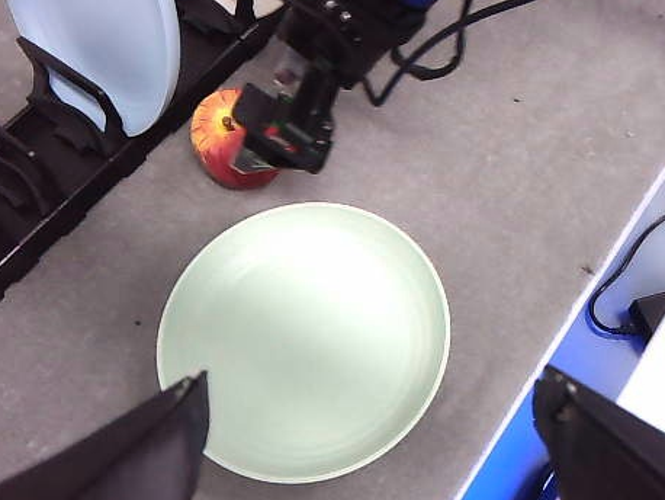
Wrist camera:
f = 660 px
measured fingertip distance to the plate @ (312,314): 0.34m
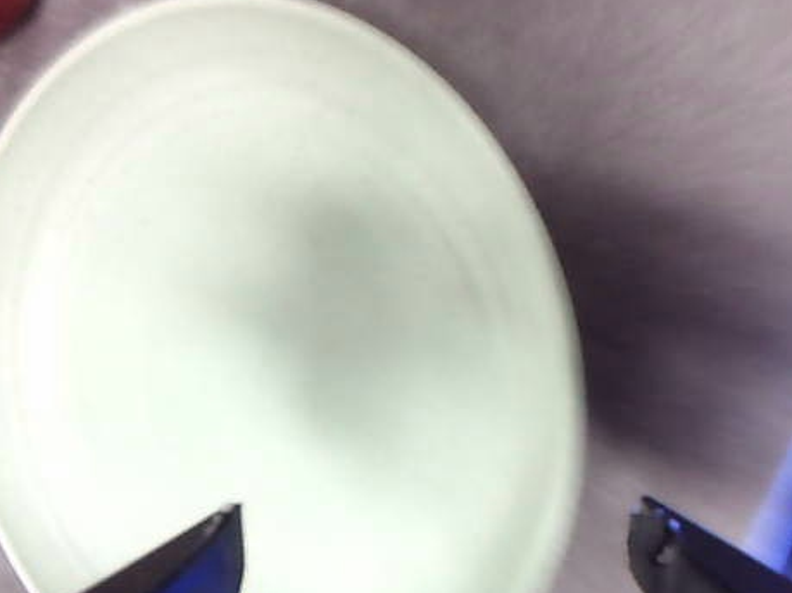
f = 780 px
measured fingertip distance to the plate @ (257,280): 0.11m
